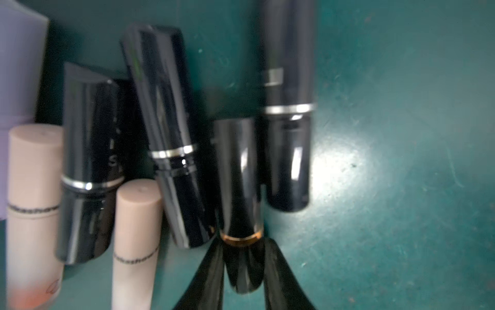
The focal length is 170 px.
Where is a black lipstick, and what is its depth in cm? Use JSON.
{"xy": [286, 109], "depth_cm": 6.0}
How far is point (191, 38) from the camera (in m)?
0.07
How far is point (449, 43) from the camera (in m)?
0.07
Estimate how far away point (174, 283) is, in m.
0.10
